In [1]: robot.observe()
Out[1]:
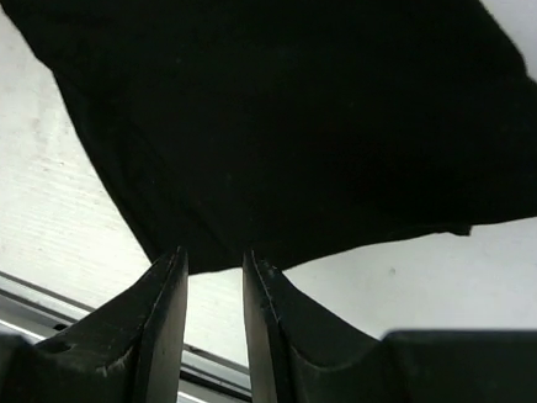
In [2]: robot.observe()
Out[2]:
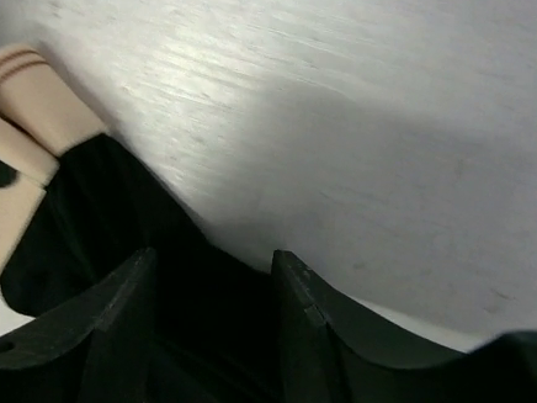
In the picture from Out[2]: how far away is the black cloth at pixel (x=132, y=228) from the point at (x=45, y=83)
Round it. 5 centimeters.
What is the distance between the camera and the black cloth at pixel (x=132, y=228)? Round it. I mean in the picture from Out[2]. 15 centimeters.
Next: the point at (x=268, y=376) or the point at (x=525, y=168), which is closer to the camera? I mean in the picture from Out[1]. The point at (x=268, y=376).
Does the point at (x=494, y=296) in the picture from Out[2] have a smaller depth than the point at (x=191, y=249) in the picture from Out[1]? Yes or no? Yes.
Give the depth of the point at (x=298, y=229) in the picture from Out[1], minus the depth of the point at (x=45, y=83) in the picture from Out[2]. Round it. 10 centimeters.
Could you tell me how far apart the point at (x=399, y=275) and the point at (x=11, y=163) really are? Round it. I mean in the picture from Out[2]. 12 centimeters.
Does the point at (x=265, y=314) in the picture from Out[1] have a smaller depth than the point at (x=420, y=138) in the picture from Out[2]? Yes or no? Yes.
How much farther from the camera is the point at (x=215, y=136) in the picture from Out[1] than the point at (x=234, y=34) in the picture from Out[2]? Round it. 10 centimeters.
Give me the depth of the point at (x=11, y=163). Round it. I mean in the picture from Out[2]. 13 centimeters.
